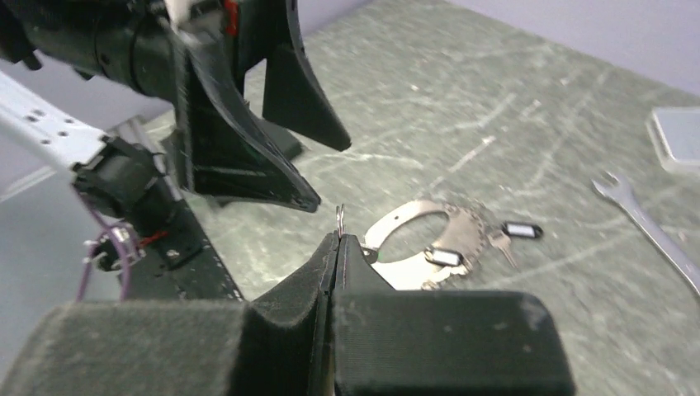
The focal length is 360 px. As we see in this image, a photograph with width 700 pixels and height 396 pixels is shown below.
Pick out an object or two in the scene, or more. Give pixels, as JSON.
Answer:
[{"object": "keyring", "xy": [408, 210]}]

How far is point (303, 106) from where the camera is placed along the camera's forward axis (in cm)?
28.1

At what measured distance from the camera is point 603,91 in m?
0.578

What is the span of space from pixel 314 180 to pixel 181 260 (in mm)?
219

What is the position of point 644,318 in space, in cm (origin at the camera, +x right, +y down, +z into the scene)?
(30.4, 12.9, 37.4)

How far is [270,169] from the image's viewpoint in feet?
0.711

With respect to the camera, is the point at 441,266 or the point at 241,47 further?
the point at 441,266

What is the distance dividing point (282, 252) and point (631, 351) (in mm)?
408

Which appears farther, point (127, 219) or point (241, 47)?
point (127, 219)

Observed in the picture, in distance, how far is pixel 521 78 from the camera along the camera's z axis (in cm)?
62.5

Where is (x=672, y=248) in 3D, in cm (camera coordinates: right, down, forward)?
(36.5, 6.0, 40.9)

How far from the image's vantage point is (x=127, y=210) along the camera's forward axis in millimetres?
460

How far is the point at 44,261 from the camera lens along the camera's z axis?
532mm

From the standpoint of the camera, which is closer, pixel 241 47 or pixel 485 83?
pixel 241 47

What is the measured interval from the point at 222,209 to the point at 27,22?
0.357 metres

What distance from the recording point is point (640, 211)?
0.442 metres

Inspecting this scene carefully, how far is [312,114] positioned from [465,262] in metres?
0.272

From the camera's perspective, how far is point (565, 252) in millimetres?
429
